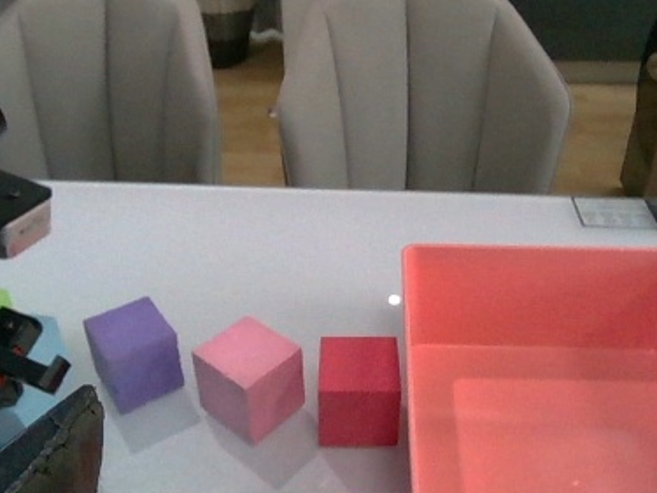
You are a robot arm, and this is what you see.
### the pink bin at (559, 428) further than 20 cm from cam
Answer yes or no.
yes

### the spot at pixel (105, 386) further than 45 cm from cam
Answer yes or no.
yes

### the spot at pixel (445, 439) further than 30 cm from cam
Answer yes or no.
yes

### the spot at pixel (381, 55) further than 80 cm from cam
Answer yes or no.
yes

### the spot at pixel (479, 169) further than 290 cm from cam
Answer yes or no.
no

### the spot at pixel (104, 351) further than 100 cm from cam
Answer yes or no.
no

